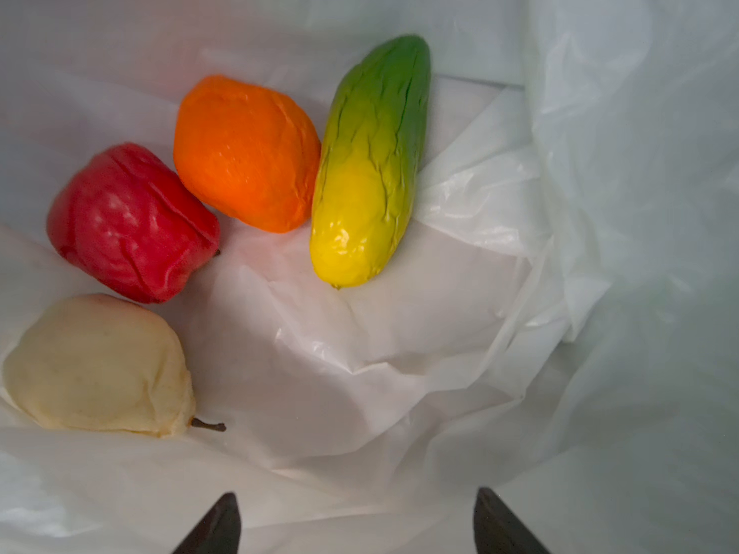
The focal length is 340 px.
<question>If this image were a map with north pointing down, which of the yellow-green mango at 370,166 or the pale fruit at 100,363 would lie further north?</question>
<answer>The pale fruit.</answer>
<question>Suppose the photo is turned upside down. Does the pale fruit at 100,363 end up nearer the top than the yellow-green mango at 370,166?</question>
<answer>Yes.</answer>
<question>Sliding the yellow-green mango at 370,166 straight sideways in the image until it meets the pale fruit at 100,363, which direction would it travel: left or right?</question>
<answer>Left.</answer>
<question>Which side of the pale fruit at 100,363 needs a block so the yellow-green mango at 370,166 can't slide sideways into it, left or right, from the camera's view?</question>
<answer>Right.</answer>
